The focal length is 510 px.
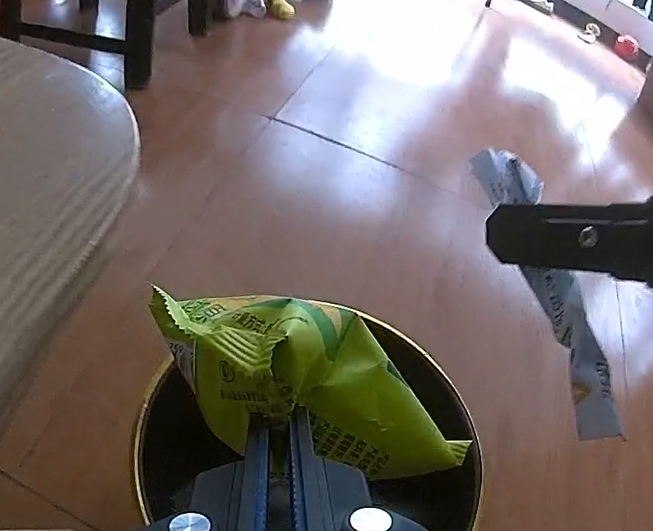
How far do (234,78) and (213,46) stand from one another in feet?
0.554

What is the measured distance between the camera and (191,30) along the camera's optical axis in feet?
3.853

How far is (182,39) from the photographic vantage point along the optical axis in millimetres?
1153

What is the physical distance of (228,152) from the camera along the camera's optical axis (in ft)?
2.905

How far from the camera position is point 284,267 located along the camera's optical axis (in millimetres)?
742

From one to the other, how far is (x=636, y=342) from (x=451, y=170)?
0.521m

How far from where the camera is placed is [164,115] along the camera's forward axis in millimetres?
920

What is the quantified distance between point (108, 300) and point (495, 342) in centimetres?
57.7

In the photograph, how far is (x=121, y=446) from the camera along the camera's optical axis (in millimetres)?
509

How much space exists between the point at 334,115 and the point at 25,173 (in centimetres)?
95.4

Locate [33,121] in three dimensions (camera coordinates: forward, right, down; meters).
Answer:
(0.176, -0.118, -0.061)

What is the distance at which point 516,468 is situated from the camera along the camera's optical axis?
62.4 cm

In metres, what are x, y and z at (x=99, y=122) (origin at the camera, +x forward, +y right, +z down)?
(0.184, -0.090, -0.060)

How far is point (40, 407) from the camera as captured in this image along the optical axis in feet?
1.665

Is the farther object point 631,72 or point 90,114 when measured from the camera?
point 631,72

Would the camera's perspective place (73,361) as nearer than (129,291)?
Yes

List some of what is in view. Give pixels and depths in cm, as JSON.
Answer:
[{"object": "green snack wrapper", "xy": [311, 380], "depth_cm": 12.0}, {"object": "strip", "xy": [574, 335], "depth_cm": 14.3}]

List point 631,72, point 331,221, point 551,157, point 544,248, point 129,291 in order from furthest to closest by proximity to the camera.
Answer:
point 631,72 → point 551,157 → point 331,221 → point 129,291 → point 544,248
